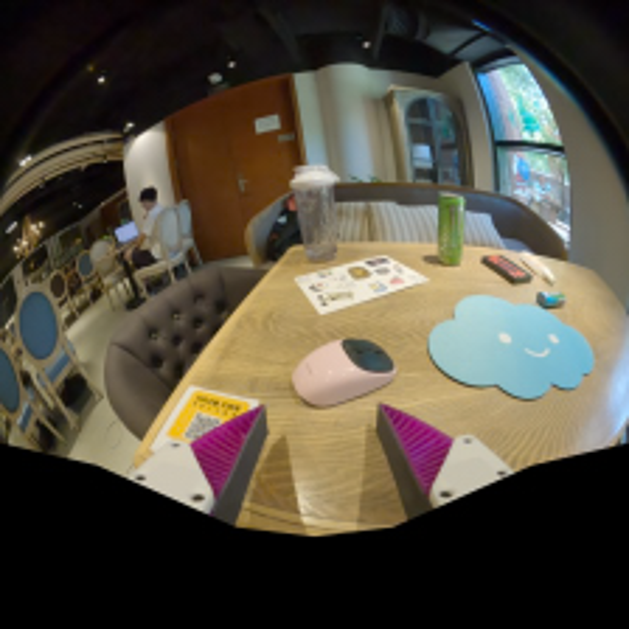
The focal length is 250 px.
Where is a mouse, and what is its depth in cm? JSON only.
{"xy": [338, 372], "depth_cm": 22.7}
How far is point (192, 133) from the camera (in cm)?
232.9
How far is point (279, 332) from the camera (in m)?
0.34
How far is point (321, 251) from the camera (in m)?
0.53
